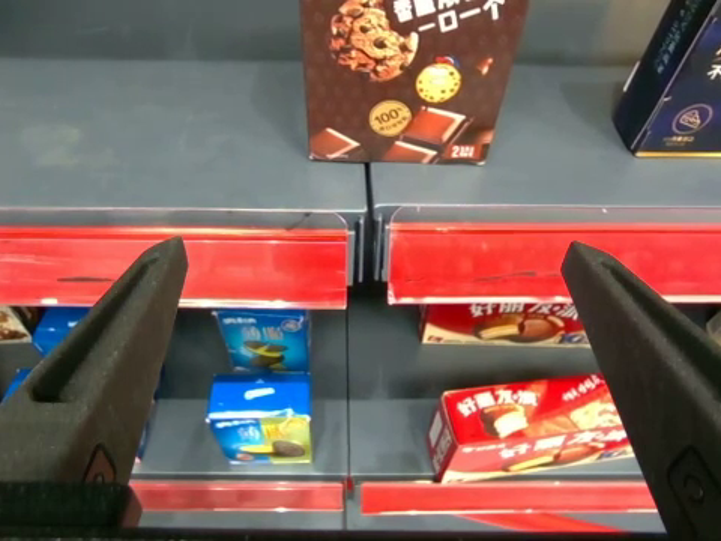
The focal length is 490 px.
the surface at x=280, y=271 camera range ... 9 in
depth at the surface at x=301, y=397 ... 18 in
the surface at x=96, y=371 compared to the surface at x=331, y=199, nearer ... the surface at x=96, y=371
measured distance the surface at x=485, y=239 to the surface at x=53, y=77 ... 11 in
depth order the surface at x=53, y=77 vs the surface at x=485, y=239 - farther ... the surface at x=53, y=77
